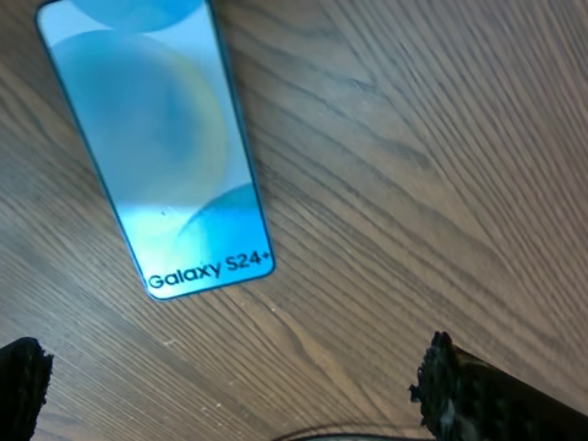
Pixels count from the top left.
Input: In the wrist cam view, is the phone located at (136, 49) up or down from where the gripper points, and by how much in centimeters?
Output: The phone located at (136, 49) is 6.3 centimetres up.
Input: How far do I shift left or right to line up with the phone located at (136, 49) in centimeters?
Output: For the phone located at (136, 49): 4.5 centimetres left.
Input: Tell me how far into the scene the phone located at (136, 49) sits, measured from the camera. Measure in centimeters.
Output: 17.4 centimetres.
